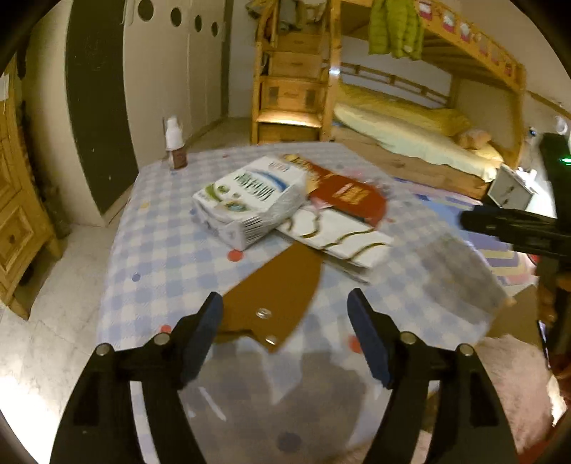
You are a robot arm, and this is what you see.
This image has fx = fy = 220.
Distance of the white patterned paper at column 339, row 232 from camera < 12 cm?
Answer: no
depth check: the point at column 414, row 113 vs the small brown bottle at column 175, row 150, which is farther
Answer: the point at column 414, row 113
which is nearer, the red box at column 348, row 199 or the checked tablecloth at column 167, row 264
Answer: the checked tablecloth
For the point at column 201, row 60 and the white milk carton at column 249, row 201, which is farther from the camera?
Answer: the point at column 201, row 60
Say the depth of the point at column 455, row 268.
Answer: 19.8 cm
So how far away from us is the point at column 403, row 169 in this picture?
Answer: 129.2 cm
